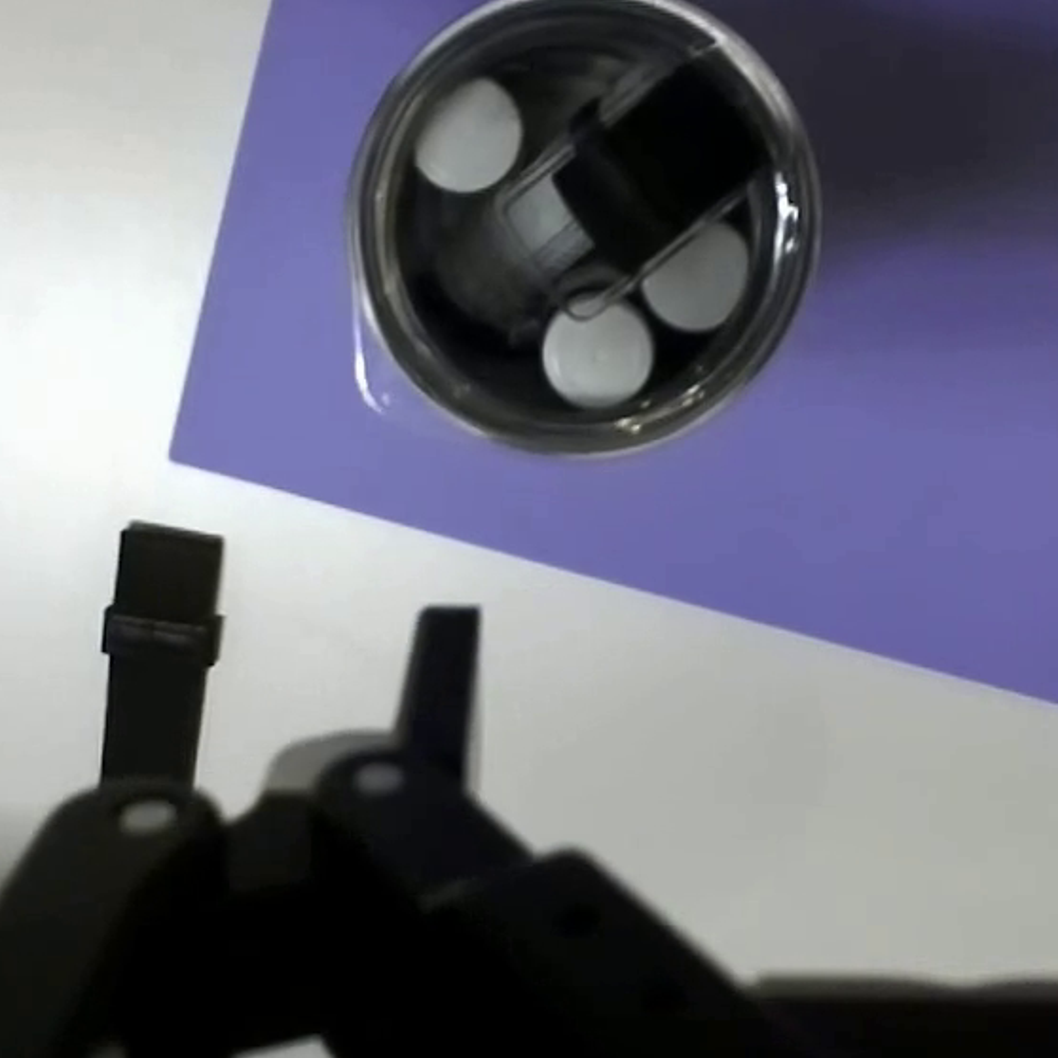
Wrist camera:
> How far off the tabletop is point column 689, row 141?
113 mm
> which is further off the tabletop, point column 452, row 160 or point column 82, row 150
Point column 452, row 160
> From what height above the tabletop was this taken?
359 mm
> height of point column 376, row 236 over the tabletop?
105 mm
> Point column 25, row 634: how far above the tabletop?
0 mm
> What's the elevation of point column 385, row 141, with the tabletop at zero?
103 mm
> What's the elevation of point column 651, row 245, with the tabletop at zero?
118 mm
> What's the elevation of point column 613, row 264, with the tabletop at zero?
118 mm
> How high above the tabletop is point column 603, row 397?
118 mm
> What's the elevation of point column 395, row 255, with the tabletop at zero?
104 mm
